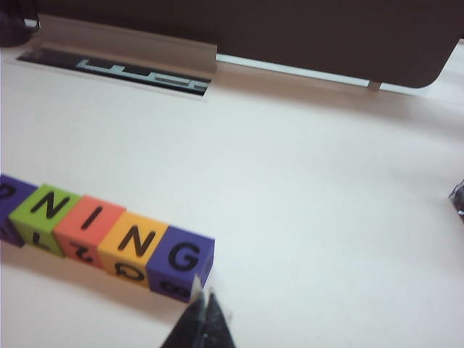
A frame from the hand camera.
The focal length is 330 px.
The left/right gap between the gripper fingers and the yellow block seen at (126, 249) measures ten centimetres left.
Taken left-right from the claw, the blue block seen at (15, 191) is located twenty-three centimetres left.
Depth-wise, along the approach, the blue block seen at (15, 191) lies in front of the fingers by twenty-two centimetres.
